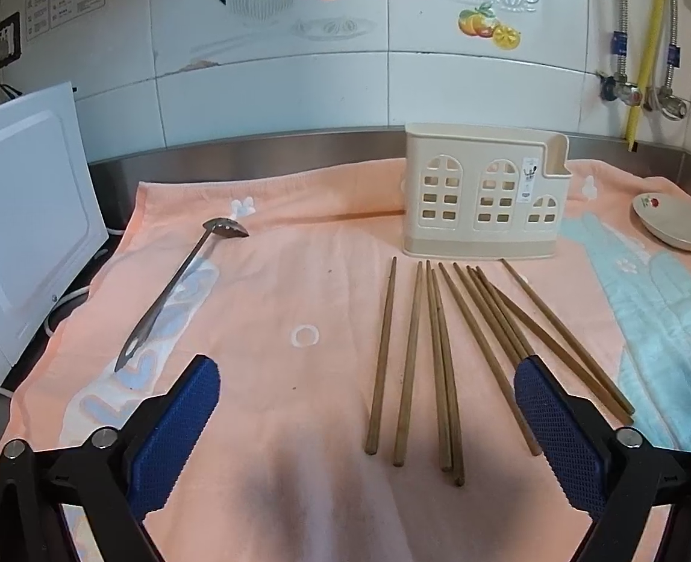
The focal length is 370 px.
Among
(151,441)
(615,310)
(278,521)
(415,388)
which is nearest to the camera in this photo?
(151,441)

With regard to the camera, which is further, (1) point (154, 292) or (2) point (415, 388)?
(1) point (154, 292)

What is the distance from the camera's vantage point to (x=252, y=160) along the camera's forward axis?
1.568 feet

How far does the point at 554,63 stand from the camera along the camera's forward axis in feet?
1.402

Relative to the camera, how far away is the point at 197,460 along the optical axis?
21.8 centimetres

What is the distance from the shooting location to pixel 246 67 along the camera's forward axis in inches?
16.67

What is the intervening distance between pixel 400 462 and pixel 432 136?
0.287 m

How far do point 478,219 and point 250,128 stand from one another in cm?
32.7

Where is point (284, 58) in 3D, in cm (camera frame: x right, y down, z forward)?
(-8.4, -29.0, 42.1)

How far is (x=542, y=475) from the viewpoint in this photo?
194 mm

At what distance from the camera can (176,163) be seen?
1.548 ft

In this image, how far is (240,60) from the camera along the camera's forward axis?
0.417 metres

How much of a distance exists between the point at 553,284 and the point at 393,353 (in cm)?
20.4

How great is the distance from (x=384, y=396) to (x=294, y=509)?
107 mm

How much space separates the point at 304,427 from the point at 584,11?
0.662 m

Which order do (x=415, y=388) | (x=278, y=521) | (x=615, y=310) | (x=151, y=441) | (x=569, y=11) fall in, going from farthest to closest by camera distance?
(x=569, y=11) → (x=615, y=310) → (x=415, y=388) → (x=278, y=521) → (x=151, y=441)

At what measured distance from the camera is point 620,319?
30.2 centimetres

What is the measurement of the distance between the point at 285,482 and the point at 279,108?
0.444 metres

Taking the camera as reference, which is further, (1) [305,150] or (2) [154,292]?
(1) [305,150]

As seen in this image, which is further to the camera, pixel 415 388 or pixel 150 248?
pixel 150 248

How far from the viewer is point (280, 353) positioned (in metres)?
0.302

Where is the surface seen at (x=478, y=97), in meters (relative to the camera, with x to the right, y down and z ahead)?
(0.191, -0.263, 0.463)

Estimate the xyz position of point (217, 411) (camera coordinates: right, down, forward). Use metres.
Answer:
(-0.095, 0.098, 0.253)
